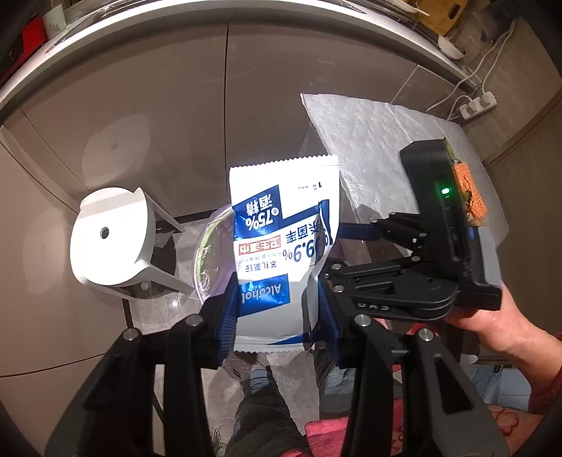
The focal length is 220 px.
The real width of the blue-and-white wipes packet is roughly 0.049 m.
